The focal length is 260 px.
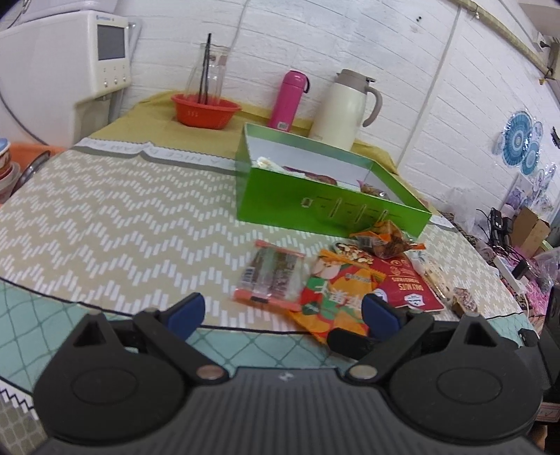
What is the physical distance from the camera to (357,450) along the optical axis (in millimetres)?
35

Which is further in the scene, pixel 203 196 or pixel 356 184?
pixel 356 184

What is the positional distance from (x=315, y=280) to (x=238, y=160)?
0.826 ft

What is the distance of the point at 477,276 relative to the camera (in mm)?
401

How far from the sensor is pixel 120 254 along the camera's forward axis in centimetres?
19.6

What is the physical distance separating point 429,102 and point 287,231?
809 millimetres

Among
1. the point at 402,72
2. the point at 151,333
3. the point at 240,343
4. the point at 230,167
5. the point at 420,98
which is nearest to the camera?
the point at 151,333

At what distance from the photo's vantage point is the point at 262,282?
8.50 inches

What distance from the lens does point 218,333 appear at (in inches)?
6.83

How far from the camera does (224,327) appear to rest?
180mm

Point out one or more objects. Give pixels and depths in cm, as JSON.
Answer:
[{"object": "pink flask", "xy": [289, 100], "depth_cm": 63.6}, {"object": "cream jug", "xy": [341, 109], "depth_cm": 63.9}, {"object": "orange-red basket", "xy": [205, 110], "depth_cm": 52.2}, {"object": "beige tablecloth", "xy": [105, 217], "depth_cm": 22.1}]

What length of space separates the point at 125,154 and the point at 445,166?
1.09m

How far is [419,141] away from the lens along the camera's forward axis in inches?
32.98

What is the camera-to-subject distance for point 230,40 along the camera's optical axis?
56.7 cm

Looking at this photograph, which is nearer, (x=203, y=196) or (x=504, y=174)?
(x=203, y=196)

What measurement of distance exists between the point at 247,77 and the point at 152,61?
29.0 cm

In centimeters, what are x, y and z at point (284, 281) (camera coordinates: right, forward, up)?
(-0.4, 22.4, -4.2)

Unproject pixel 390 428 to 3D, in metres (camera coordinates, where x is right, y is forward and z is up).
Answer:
(0.021, 0.039, -0.040)
